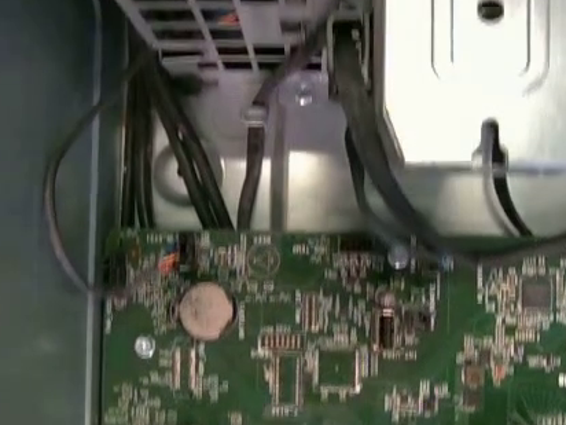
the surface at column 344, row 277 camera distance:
202 millimeters
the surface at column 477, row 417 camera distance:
193 millimeters
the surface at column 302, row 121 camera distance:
224 millimeters
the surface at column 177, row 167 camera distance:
223 millimeters
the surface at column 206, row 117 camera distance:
230 millimeters
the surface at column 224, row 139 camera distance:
228 millimeters
